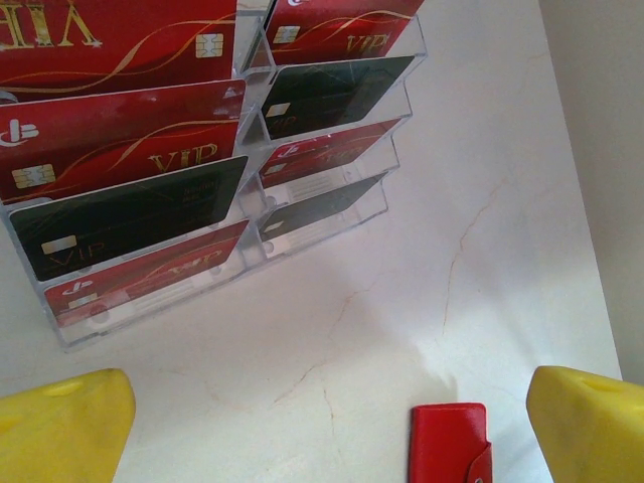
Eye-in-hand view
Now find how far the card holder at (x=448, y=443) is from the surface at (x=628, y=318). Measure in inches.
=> About 17.1 inches
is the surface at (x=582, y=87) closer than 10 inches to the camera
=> Nope
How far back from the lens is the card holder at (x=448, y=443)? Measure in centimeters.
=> About 29.4 centimeters
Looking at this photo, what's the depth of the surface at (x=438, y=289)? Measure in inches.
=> About 13.0 inches
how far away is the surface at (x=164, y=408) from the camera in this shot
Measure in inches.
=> About 7.9 inches
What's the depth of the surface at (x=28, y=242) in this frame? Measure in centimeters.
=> About 13.3 centimeters
